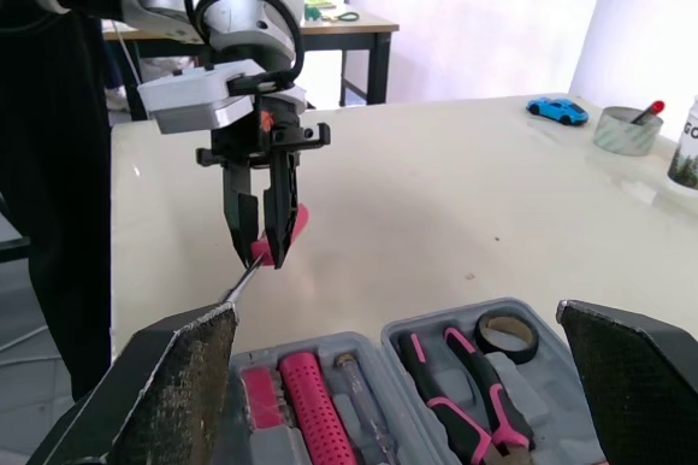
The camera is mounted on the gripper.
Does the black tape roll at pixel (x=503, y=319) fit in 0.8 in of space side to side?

no

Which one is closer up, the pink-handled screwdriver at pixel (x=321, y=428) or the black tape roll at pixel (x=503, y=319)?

I'd say the pink-handled screwdriver.

